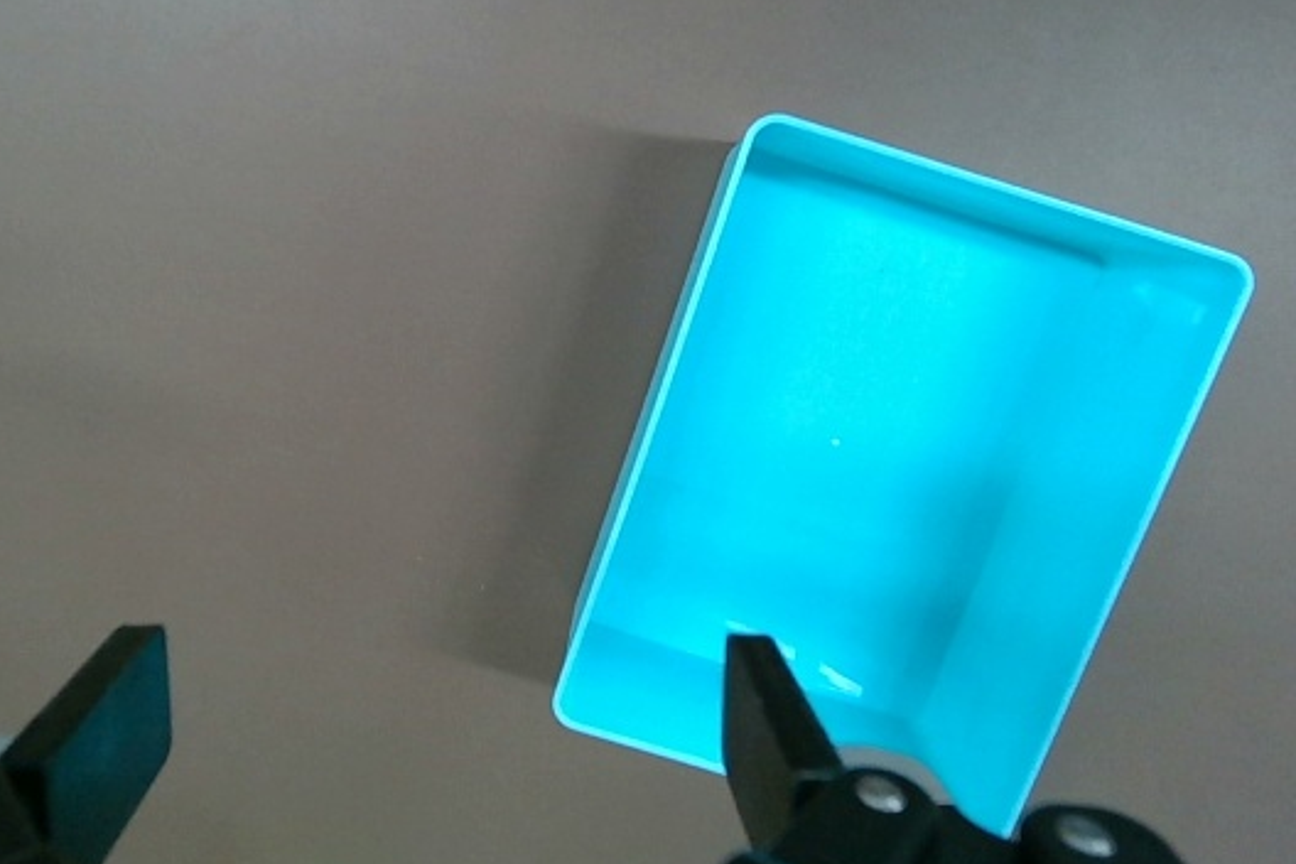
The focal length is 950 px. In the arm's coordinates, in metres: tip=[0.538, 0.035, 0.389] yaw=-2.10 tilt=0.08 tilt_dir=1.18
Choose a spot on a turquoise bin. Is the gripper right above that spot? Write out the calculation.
Turquoise bin: at (933, 379)
Where the gripper would land: (542, 326)
Error right in the picture ≈ 0.223 m
Error up in the picture ≈ -0.031 m
Picture right, in the arm's axes = (cos(yaw), sin(yaw)) = (cos(-2.10), sin(-2.10)) = (-0.505, -0.863)
Picture up, in the arm's axes = (-sin(yaw), cos(yaw)) = (0.863, -0.505)
Move = error right · picture right + error up · picture up = 0.223 · (-0.505, -0.863) + (-0.031) · (0.863, -0.505) = (-0.139, -0.177) m
Goal = tip + move = (0.538, 0.035) + (-0.139, -0.177) = (0.399, -0.142) m
Length of the move = √((-0.139)² + (-0.177)²) = 0.225 m
Lined up (within 0.02 m)? 0.225 ≥ 0.02, so no
